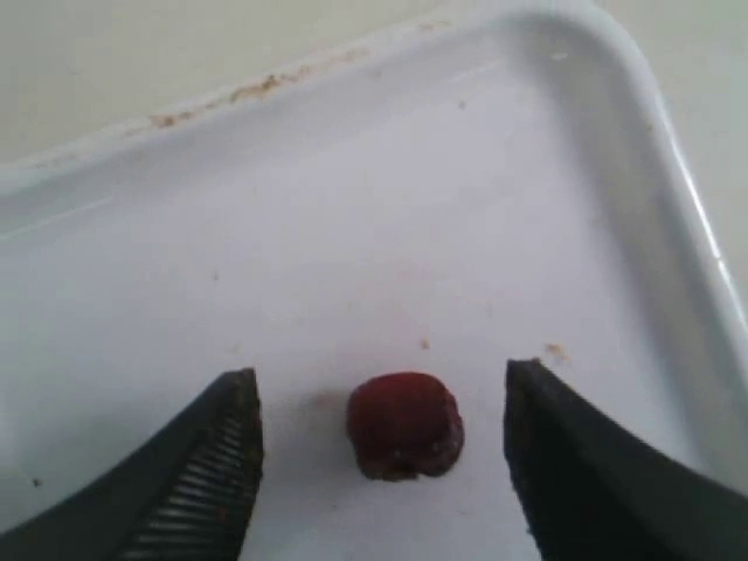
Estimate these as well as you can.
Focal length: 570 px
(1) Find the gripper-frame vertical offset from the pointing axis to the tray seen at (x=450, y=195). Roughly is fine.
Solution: 0.03 m up
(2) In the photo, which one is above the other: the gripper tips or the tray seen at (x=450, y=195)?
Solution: the tray seen at (x=450, y=195)
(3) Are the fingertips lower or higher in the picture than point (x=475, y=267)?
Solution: lower
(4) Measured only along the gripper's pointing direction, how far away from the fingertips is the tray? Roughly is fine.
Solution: ~0.04 m
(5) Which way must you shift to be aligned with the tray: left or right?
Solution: right
